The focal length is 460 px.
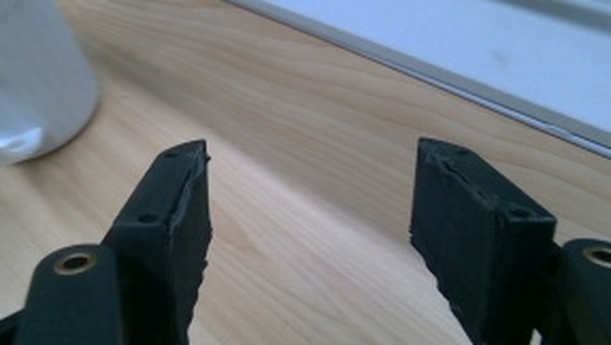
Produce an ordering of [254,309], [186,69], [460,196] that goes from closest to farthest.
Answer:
[460,196] → [254,309] → [186,69]

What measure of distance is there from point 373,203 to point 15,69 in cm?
18.4

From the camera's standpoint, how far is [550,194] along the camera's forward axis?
0.22m

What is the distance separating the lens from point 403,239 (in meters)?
0.21

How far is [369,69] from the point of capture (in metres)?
0.28

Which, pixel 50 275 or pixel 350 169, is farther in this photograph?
pixel 350 169

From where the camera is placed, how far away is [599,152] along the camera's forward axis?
0.23 metres

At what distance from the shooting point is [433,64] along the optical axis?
256mm

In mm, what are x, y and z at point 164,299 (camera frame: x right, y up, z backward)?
(-22, -20, -72)

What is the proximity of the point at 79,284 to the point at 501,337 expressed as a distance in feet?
0.22

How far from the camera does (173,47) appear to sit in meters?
0.31

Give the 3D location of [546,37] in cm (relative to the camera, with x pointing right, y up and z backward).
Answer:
(13.3, 7.5, -26.0)

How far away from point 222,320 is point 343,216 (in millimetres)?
72

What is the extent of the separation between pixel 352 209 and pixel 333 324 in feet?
0.18

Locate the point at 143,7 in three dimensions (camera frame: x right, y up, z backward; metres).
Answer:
(-0.124, 0.127, -0.339)

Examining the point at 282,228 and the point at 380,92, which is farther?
the point at 380,92

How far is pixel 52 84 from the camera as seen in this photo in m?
0.23

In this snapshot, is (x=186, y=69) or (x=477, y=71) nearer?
(x=477, y=71)

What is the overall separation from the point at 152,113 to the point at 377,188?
0.14 meters

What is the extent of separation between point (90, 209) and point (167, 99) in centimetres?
8.2

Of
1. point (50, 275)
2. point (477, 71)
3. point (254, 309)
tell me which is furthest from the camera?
point (477, 71)

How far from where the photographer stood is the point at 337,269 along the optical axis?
208 mm

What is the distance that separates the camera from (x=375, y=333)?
0.627 ft
